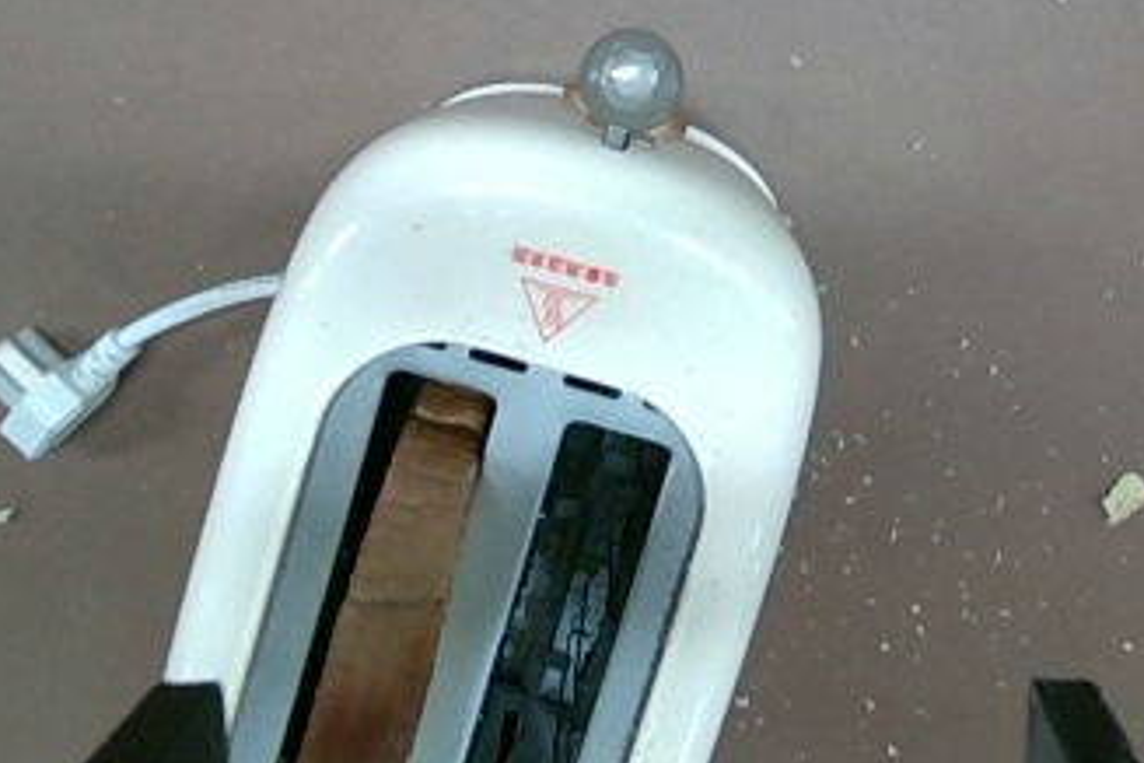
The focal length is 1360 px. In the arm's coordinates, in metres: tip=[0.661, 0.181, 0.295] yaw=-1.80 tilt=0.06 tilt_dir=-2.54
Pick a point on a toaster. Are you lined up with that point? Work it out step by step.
Toaster: pixel (638, 292)
Going straight down, the gripper lands at: (643, 396)
Error right in the image ≈ 0.000 m
Error up in the image ≈ 0.024 m
Image right, in the arm's axes = (cos(yaw), sin(yaw)) = (cos(-1.80), sin(-1.80)) = (-0.227, -0.974)
Image up, in the arm's axes = (-sin(yaw), cos(yaw)) = (0.974, -0.227)
Move = error right × image right + error up × image up = 0.000 × (-0.227, -0.974) + 0.024 × (0.974, -0.227) = (0.023, -0.005) m
Goal = tip + move = (0.661, 0.181) + (0.023, -0.005) = (0.684, 0.176) m
Length of the move = √(0.023² + (-0.005)²) = 0.024 m
Lined up (within 0.02 m)? 0.024 ≥ 0.02, so no
